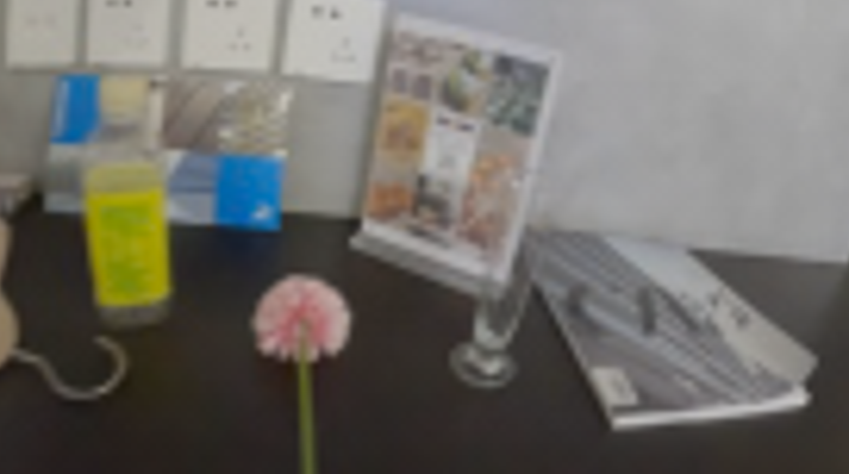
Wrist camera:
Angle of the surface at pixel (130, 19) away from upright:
1 degree
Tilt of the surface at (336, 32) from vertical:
1 degree
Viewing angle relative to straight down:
64 degrees
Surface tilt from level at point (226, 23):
88 degrees
